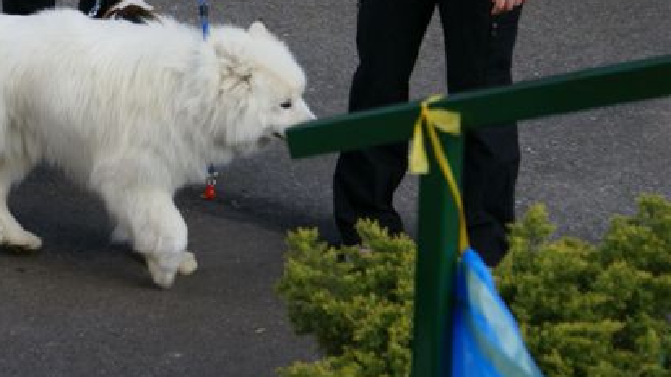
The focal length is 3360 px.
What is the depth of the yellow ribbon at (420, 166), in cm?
454.3
